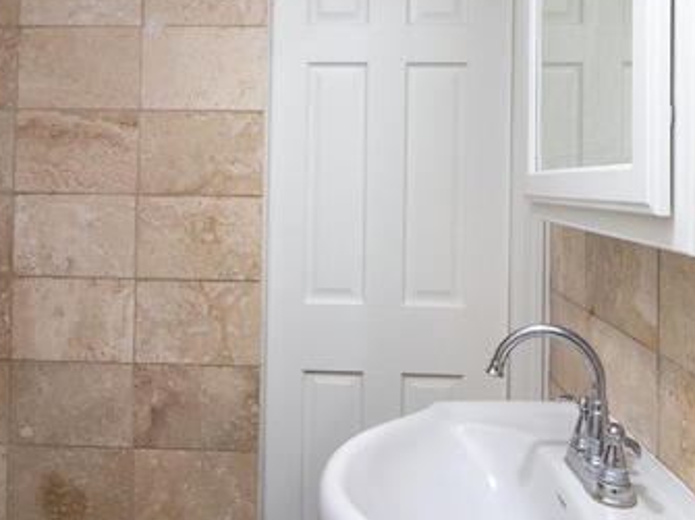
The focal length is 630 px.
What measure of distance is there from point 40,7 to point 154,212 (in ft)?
1.89

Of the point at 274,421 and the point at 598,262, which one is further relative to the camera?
the point at 274,421

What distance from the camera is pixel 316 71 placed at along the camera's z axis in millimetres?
1561

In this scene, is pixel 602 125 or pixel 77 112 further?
pixel 77 112

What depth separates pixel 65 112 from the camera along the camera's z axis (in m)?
1.52

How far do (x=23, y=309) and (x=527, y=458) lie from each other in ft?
4.01

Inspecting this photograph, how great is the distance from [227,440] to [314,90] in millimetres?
890

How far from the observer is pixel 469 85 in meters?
1.55

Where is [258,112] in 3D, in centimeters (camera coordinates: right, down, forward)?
(-22, -36, 151)

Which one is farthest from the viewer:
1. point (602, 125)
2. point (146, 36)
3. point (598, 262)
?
point (146, 36)

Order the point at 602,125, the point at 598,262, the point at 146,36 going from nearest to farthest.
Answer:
1. the point at 602,125
2. the point at 598,262
3. the point at 146,36

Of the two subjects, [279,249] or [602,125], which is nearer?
[602,125]

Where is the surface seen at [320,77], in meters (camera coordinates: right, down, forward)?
(-0.07, -0.46, 1.56)

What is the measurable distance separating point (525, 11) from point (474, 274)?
641 millimetres

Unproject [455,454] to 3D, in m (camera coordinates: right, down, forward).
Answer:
(0.18, 0.33, 1.07)

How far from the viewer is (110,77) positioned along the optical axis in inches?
59.7

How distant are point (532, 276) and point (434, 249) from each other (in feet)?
0.80

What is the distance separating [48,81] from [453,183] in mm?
1027

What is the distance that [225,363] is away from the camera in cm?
153

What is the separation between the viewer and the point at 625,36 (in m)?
0.71

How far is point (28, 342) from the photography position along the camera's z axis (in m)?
1.54

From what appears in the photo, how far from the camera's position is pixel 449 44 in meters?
1.55

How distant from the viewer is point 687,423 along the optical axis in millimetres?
847
